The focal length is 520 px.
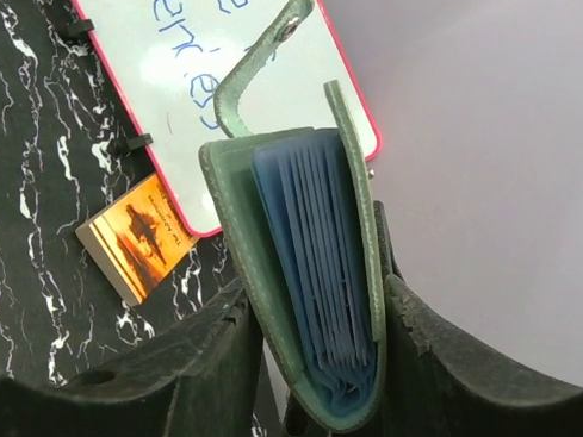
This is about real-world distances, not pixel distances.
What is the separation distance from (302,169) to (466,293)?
0.612 metres

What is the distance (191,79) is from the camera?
0.681 m

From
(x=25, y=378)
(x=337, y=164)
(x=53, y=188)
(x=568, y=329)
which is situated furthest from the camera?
(x=568, y=329)

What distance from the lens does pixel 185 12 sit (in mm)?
677

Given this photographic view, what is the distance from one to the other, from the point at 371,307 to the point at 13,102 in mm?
555

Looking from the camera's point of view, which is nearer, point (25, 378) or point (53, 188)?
point (25, 378)

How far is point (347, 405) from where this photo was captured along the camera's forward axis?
4.76 inches

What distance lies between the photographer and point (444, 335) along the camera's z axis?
9.6 centimetres

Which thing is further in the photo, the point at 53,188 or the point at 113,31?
the point at 113,31

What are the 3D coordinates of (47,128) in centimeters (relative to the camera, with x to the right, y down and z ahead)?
(-26.7, -9.9, 58.4)

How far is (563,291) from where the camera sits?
0.613 m

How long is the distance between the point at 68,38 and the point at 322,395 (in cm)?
65.3

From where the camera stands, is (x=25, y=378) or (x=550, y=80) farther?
(x=550, y=80)

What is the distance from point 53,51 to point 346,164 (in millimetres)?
614

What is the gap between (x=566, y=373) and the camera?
0.609m

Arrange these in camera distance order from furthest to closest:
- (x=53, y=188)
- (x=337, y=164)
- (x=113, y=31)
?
(x=113, y=31), (x=53, y=188), (x=337, y=164)

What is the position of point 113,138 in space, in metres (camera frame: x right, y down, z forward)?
(-0.222, -0.100, 0.665)

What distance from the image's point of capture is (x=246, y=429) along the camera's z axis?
12.9 cm

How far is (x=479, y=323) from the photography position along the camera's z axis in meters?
0.662

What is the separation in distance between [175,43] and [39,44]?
0.514ft

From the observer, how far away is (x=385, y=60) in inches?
29.26

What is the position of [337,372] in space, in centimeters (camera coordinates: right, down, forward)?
(1.1, 3.6, 12.0)

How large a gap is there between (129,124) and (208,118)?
10.5 cm
